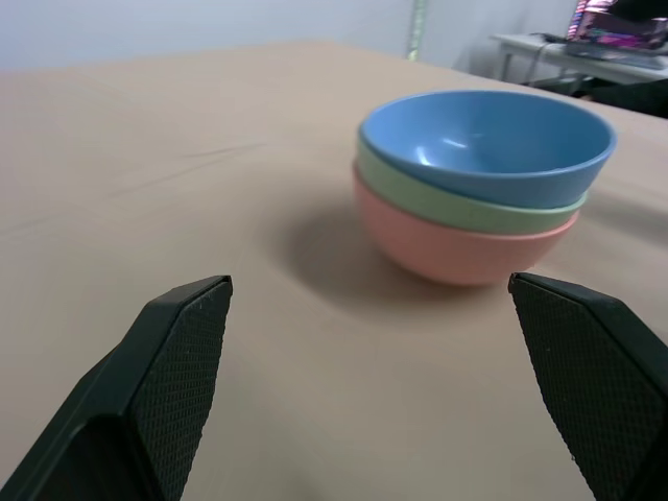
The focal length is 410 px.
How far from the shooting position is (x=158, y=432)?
0.204 ft

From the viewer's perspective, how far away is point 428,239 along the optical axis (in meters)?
0.207

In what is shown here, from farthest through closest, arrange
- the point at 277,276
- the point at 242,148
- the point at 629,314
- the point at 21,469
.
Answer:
the point at 242,148, the point at 277,276, the point at 629,314, the point at 21,469

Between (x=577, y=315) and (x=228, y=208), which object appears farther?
(x=228, y=208)

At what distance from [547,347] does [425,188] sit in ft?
0.395

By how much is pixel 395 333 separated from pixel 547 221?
0.303 feet

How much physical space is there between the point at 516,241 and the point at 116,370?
0.183 metres

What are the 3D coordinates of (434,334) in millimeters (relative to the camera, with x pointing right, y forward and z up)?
(52, 213, -43)

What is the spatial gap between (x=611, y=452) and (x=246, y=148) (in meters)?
0.380

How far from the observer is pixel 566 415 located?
78mm

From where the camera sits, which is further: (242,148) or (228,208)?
(242,148)

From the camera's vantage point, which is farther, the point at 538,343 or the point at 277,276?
the point at 277,276

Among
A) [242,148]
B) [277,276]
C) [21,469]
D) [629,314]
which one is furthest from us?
[242,148]

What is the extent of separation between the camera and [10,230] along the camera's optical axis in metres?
0.264

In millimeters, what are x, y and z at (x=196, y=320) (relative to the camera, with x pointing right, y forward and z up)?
(-26, 79, -13)

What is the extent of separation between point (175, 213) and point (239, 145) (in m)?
0.134

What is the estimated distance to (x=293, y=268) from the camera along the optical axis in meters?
0.252

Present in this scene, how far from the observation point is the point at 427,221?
202mm

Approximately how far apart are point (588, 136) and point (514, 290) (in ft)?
0.631

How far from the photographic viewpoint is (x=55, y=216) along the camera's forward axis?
0.916 feet

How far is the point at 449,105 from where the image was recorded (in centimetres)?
28.7

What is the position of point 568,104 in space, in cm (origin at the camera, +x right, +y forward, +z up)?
(14.6, 25.3, 9.2)

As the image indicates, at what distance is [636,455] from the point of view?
0.201 feet
